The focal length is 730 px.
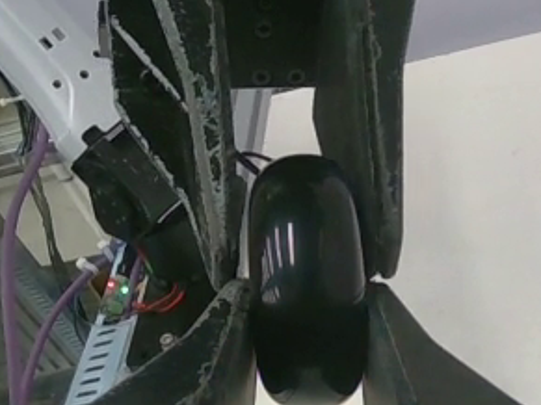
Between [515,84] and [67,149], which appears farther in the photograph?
[515,84]

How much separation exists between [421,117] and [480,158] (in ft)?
0.277

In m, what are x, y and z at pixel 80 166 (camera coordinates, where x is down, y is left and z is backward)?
(-0.024, 0.123, -0.483)

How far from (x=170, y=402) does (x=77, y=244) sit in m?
0.797

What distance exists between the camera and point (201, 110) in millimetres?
146

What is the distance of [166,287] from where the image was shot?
56.1 centimetres

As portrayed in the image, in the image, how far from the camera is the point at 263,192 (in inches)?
5.30

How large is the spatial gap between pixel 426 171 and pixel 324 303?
471 mm

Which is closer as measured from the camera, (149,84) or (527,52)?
(149,84)

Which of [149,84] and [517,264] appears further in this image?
[517,264]

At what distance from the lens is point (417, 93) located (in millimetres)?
660

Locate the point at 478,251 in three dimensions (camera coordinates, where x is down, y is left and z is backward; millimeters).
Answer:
(34, -144, -492)

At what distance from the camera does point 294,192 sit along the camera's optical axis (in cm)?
13.0

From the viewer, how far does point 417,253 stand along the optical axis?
1.676 ft

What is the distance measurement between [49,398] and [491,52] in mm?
486

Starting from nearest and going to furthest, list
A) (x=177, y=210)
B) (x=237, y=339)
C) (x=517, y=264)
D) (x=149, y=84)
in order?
(x=237, y=339) → (x=149, y=84) → (x=517, y=264) → (x=177, y=210)

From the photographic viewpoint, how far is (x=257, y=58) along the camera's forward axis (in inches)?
7.85

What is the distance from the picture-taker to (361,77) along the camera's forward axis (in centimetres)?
14.8

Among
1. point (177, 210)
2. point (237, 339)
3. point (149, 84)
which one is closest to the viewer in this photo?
point (237, 339)

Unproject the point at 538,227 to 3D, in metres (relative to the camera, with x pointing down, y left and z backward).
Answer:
(0.017, -0.186, -0.490)

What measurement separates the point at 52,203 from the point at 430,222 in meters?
0.502

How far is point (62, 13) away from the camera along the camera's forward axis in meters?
0.482
